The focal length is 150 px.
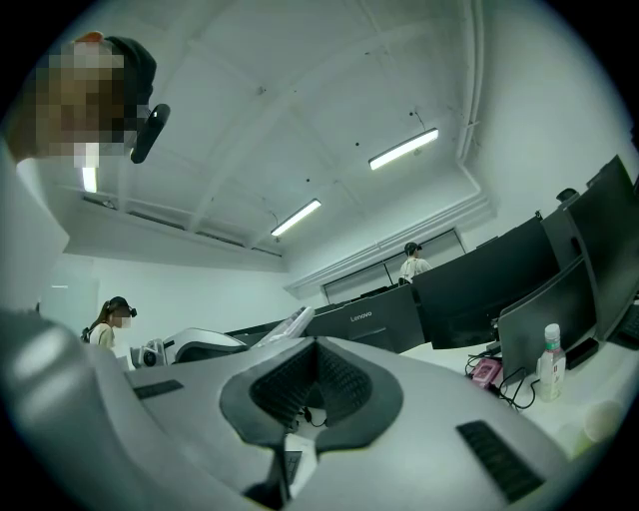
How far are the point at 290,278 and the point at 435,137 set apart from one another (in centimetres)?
446.5

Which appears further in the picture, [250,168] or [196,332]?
[250,168]

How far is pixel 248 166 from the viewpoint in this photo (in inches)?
81.66

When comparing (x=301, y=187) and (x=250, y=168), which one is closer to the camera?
(x=250, y=168)

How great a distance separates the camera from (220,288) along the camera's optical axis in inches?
103.46

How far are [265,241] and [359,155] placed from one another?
9.951ft

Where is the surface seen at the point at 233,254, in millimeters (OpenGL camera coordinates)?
(-2029, 135, -3254)

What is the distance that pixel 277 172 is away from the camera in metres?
2.344

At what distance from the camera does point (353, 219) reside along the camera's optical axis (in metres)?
3.473

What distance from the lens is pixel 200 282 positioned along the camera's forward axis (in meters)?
2.351

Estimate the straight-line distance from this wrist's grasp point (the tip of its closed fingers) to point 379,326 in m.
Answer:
0.667

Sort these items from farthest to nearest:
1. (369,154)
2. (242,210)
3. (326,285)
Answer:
1. (326,285)
2. (242,210)
3. (369,154)

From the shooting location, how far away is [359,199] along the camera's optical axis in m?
3.315

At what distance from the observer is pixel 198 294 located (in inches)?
87.36

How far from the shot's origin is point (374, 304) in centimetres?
66.9

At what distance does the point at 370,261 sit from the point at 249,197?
9.501 feet

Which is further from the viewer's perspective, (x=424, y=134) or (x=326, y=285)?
(x=326, y=285)

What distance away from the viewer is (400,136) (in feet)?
6.654

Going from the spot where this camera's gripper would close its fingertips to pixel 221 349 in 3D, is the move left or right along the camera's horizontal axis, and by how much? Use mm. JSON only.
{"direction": "left", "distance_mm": 112}

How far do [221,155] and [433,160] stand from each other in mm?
4115

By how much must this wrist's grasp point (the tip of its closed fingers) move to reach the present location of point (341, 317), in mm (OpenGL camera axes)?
(112, -221, -574)

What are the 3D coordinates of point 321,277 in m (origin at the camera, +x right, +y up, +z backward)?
(0.055, -0.450, -3.681)

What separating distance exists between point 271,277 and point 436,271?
3771mm

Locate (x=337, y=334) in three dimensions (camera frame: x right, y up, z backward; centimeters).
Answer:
(8.6, -35.5, -66.8)

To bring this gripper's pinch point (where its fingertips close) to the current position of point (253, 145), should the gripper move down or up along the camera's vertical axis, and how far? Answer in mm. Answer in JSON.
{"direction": "up", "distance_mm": 1617}

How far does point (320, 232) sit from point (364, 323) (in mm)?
3421

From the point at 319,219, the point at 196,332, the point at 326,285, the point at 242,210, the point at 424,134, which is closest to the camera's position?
the point at 196,332
